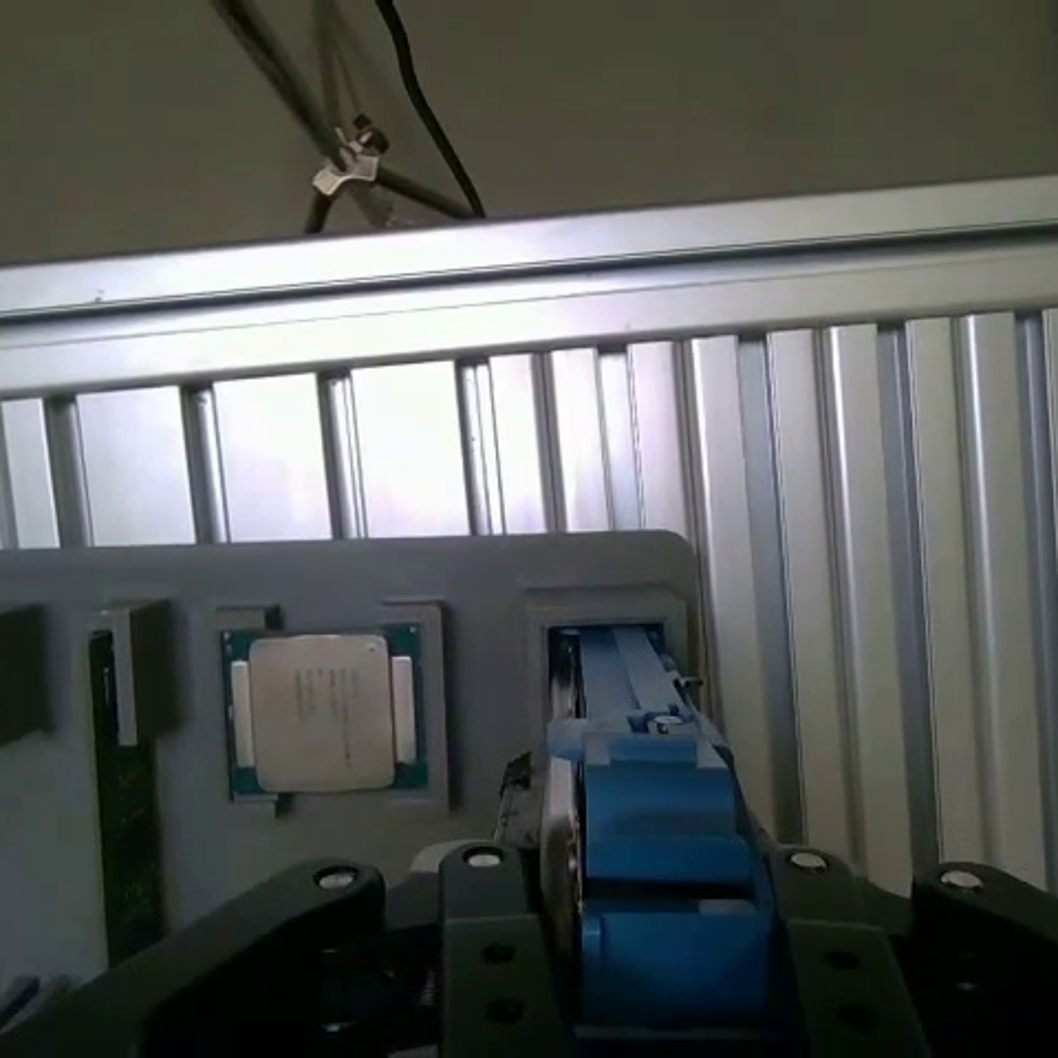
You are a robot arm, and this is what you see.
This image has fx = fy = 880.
To have a horizontal scan of the image reach the green memory strip before the white-topped square chip @ 318,710, should it begin at the right or left edge?
left
In the horizontal range covered by the white-topped square chip @ 318,710 and the green memory strip, is the green memory strip at the left or right end?
left
Flicking between left and right images of a stereo camera here, which would appear to jump less: the blue-framed disk or the green memory strip?
the green memory strip
Does `assert z(the white-topped square chip @ 318,710) >= z(the blue-framed disk)` pass, with z the distance along the camera's optical axis?
yes
